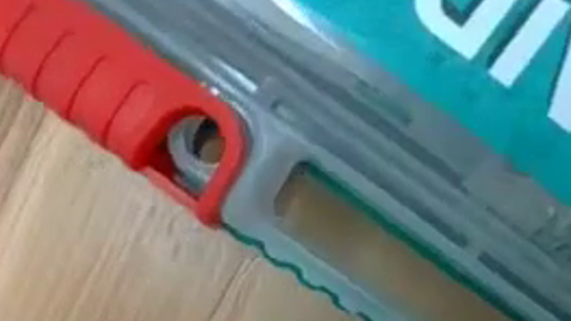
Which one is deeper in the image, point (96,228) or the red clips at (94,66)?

Point (96,228)

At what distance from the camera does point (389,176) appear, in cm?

Approximately 7.7 centimeters

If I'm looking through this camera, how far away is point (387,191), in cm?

Approximately 7.7 centimeters

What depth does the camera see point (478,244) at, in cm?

Approximately 7.5 centimeters

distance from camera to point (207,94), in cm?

Approximately 8.0 centimeters

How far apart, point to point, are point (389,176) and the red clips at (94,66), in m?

Approximately 0.035 meters

